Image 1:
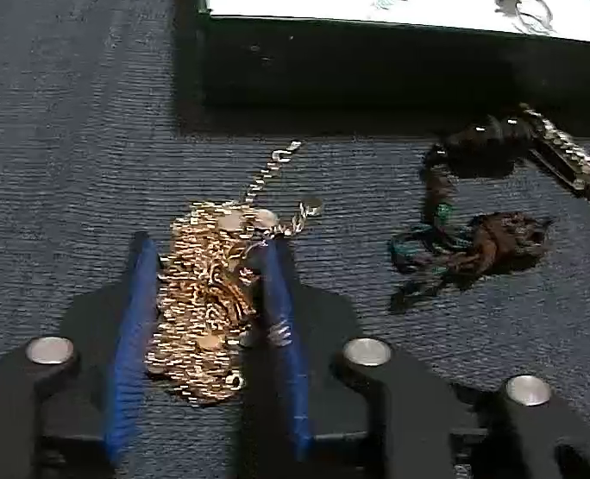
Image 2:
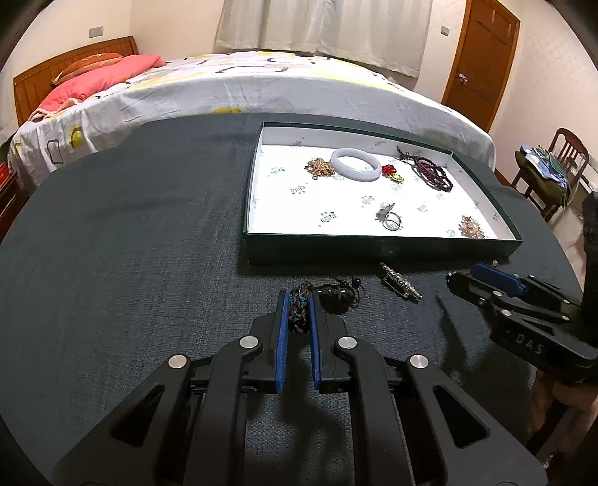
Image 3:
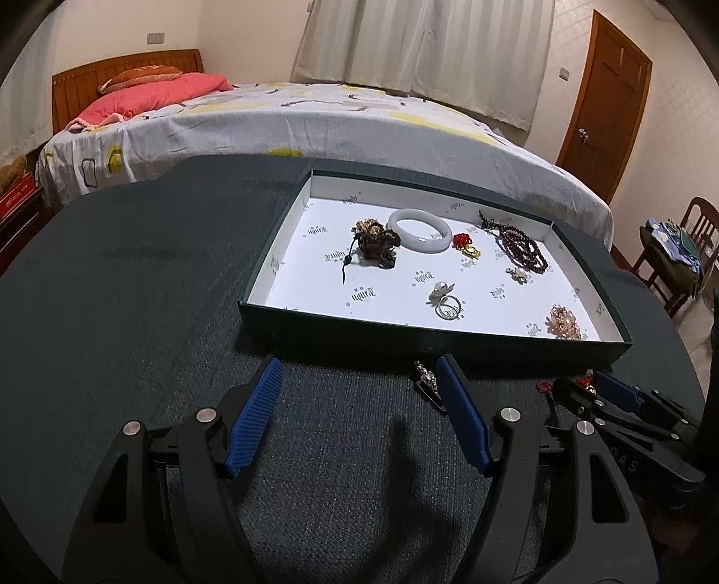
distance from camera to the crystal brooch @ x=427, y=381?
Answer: 15.1 cm.
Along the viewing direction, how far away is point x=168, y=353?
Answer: 14.4 cm.
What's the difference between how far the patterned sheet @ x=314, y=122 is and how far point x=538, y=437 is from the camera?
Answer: 41.4 cm.
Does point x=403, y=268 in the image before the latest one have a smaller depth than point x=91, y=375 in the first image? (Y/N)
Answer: N.
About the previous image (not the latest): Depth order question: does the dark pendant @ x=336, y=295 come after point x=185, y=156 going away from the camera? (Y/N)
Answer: N.
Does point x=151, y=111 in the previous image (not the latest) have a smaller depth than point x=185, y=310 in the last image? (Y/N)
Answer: N.
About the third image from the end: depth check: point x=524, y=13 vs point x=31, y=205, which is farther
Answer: Point x=524, y=13.
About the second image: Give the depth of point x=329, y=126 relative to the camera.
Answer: 29.5 cm.
